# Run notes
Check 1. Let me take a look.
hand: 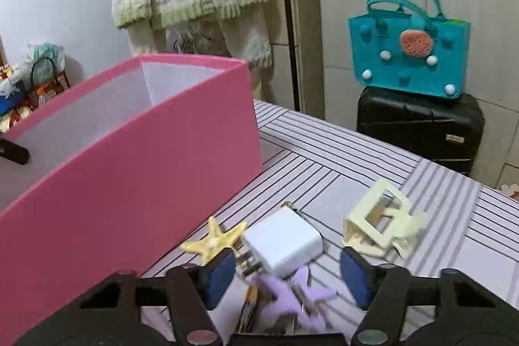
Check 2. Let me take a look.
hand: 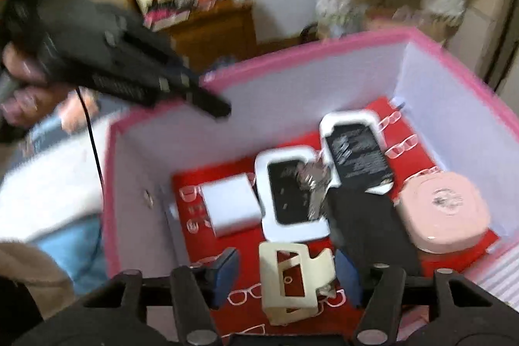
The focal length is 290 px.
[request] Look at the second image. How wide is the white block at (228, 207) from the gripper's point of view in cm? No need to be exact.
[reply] Close to 4 centimeters.
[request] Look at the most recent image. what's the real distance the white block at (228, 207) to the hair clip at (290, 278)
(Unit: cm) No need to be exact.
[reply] My estimate is 8 centimeters.
